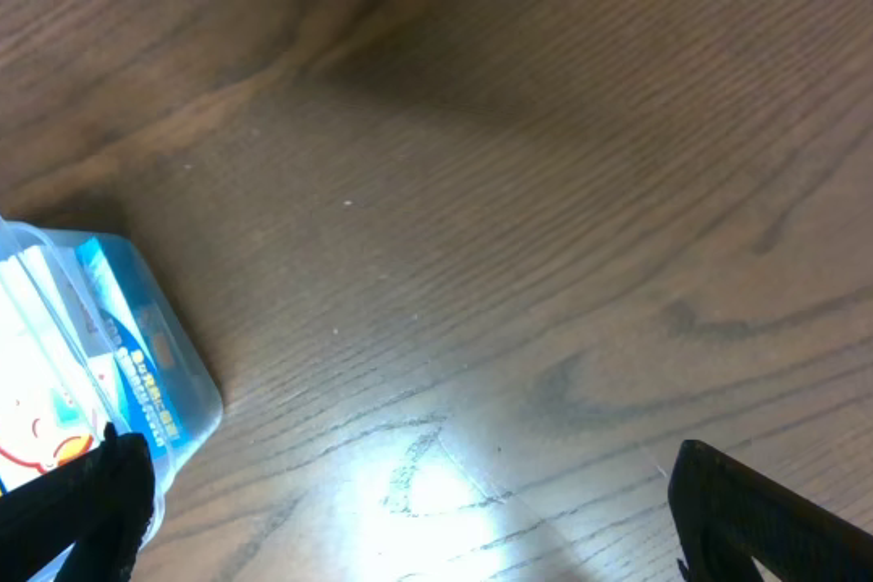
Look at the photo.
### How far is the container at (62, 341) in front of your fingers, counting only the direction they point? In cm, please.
10.5

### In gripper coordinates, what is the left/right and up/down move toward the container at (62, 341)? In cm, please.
13.8 left; 3.3 down

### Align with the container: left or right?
left

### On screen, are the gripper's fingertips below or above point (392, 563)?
above

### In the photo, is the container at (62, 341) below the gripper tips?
no

